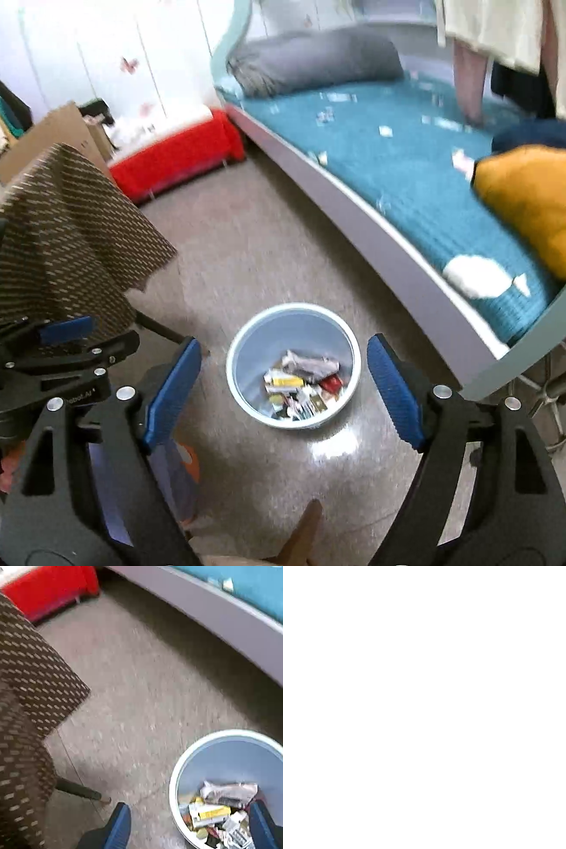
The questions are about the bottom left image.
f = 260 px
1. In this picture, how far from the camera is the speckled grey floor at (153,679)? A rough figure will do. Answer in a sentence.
Along the camera's viewing axis, the speckled grey floor at (153,679) is 38 inches out.
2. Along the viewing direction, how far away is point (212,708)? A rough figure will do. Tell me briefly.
The image puts point (212,708) at a depth of 33 inches.
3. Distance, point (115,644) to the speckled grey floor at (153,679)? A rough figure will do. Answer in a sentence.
The segment joining point (115,644) and the speckled grey floor at (153,679) has a length of 12 inches.
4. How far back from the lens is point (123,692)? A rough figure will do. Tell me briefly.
Point (123,692) is at a depth of 37 inches.
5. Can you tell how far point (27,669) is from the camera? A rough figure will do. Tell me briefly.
The camera depth at point (27,669) is 13 inches.
